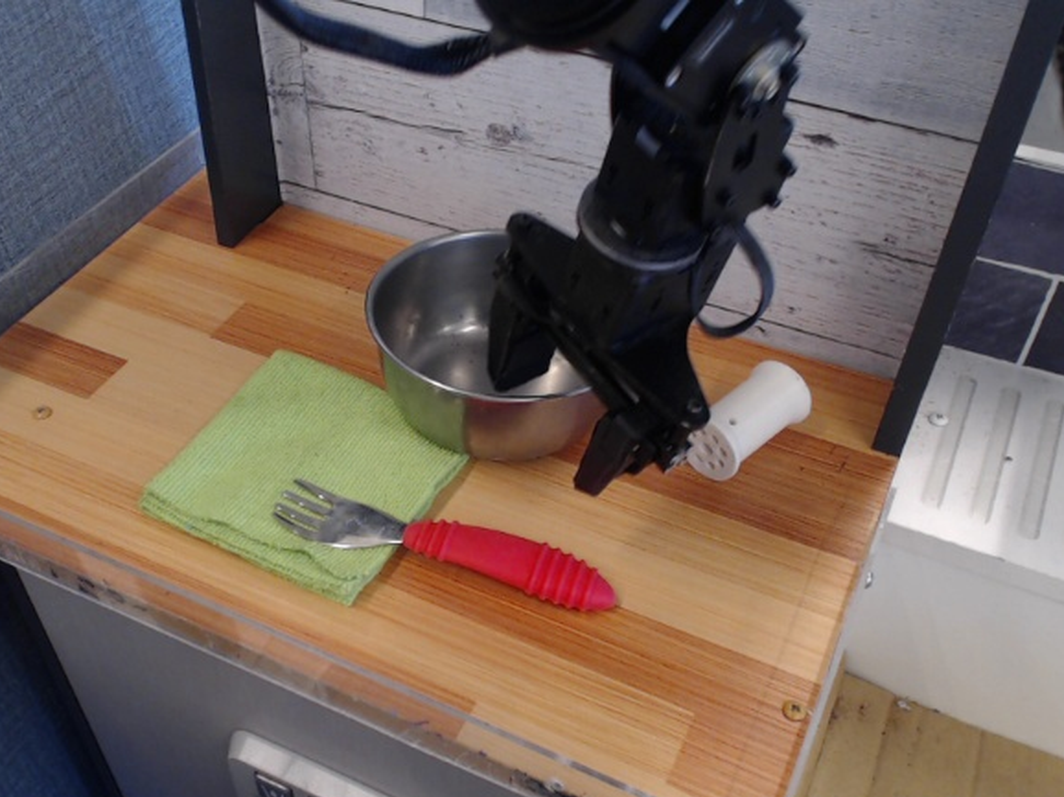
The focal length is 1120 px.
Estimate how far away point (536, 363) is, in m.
0.435
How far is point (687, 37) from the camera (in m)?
0.252
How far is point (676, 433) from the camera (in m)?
0.365
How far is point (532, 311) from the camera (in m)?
0.401
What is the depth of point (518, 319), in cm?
39.9
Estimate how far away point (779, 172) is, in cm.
32.2
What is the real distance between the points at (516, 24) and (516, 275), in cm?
17.4
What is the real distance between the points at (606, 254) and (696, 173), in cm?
3.7
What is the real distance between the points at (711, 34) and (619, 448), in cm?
15.4
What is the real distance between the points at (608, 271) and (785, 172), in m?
0.059
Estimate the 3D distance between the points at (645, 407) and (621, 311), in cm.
3.6
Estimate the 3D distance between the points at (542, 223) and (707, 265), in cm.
6.5
